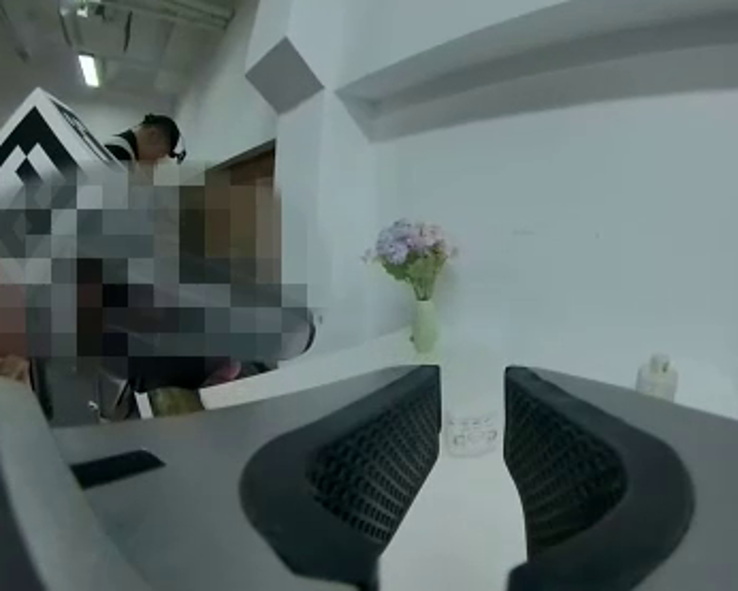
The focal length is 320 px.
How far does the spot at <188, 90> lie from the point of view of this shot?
About 4.097 metres.
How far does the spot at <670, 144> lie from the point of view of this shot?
About 0.370 metres.
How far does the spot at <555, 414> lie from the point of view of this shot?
About 0.083 metres.
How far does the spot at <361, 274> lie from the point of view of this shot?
About 1.142 metres.
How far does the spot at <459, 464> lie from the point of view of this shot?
About 0.427 metres.
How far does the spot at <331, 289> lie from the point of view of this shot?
About 1.097 metres.
